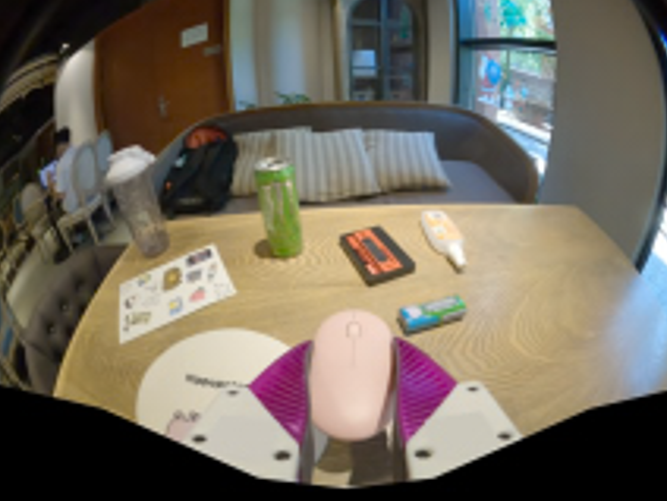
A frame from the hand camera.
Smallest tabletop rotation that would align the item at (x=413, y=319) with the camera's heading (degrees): 83
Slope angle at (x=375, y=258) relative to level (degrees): 0
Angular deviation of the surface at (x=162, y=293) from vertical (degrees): 89
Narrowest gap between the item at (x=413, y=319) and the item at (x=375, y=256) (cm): 6.5
